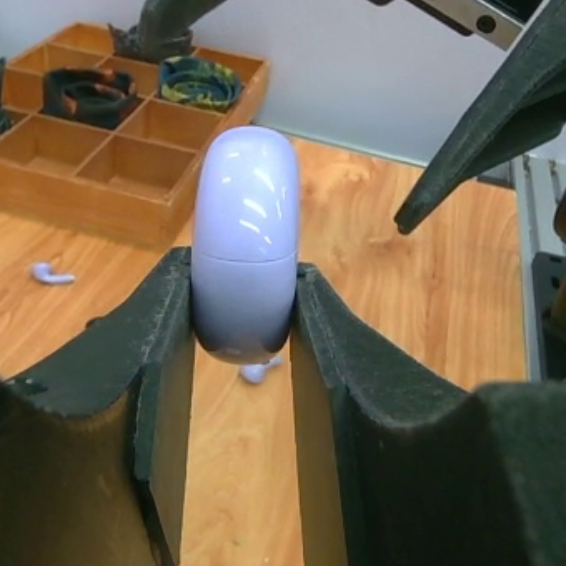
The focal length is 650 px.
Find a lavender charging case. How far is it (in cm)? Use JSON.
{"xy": [245, 223], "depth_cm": 11.7}
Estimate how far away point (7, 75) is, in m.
0.70
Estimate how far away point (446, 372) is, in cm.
45.8
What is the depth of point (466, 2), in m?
0.20
